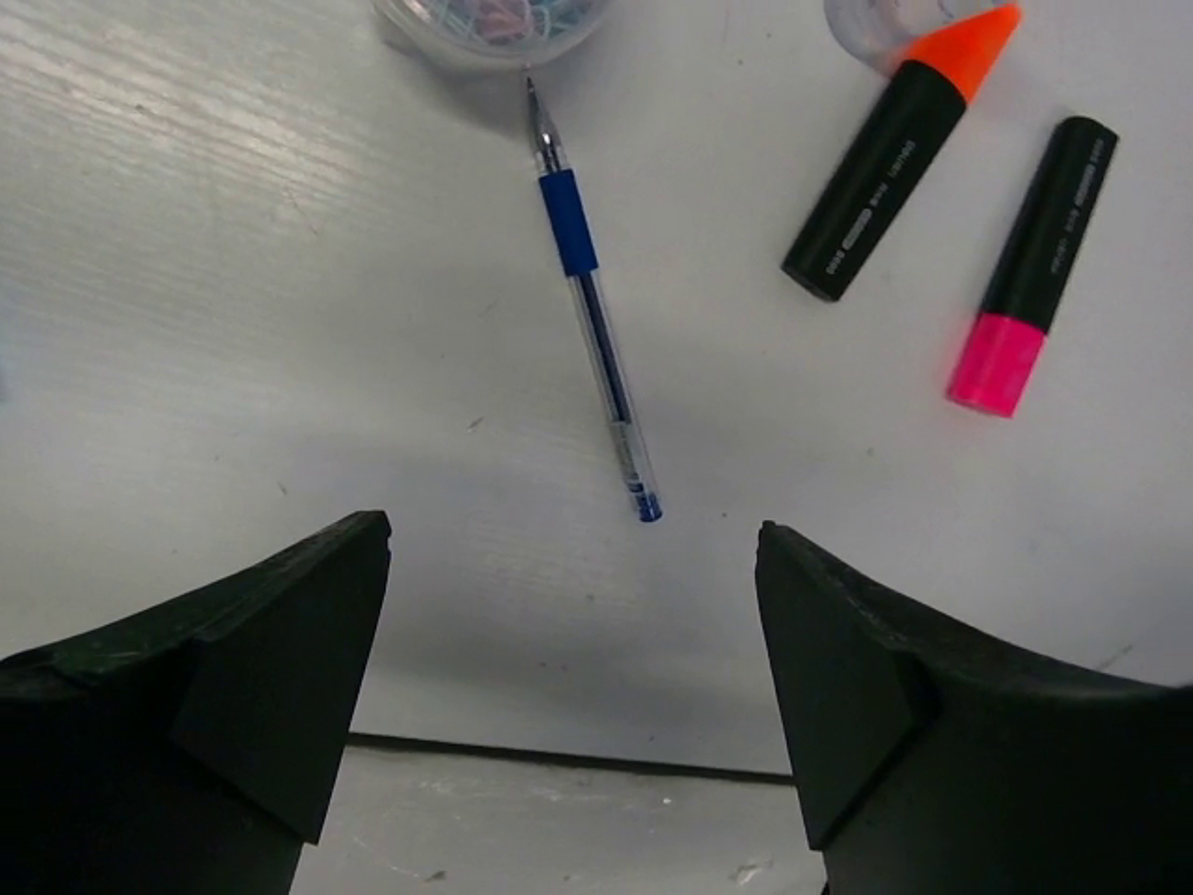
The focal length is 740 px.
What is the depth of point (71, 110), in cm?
17.3
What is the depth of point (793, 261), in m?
0.232
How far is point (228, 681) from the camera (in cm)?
8.7
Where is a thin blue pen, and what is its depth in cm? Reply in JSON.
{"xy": [562, 194], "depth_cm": 20.6}
